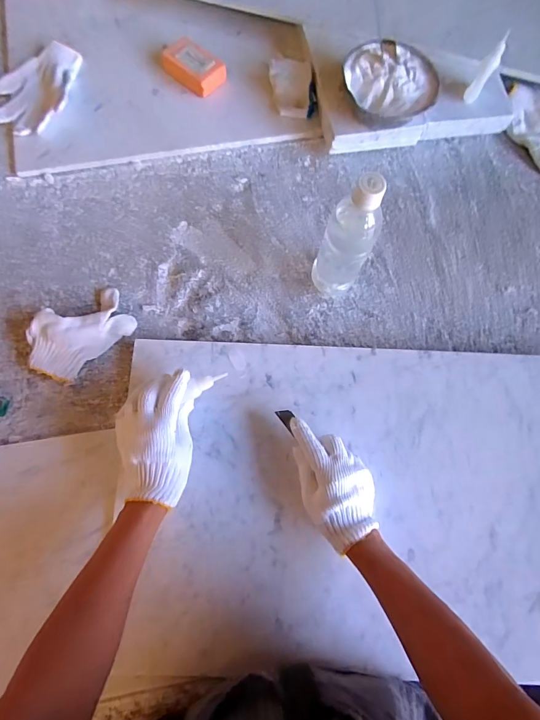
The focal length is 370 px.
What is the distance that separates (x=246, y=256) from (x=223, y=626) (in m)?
0.500

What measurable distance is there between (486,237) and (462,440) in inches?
13.46

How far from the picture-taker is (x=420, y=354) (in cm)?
53.3

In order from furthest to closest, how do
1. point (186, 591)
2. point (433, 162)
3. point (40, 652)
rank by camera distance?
point (433, 162) → point (186, 591) → point (40, 652)

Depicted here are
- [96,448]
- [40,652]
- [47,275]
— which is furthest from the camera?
[47,275]

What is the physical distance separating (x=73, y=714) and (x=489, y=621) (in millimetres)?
443

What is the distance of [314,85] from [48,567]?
81.1 centimetres

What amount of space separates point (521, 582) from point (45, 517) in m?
0.602

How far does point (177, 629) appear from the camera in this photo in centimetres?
43.7

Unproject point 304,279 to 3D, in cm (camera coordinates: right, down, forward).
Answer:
(5.3, -12.4, 57.7)

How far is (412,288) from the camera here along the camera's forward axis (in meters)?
0.586

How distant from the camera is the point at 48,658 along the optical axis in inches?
11.06

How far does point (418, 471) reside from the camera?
1.628ft

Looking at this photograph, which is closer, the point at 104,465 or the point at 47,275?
the point at 104,465

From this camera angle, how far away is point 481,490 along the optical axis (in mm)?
491

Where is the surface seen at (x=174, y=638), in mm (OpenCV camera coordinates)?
(-111, 323, 434)

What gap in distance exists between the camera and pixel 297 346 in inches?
20.86

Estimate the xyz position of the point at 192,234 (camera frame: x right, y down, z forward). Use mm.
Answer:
(-122, -198, 590)

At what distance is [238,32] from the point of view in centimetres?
68.1

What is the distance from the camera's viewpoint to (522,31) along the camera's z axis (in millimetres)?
659

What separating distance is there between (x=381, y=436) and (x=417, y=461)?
0.057m

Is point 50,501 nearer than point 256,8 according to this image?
Yes

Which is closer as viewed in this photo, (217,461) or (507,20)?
(217,461)
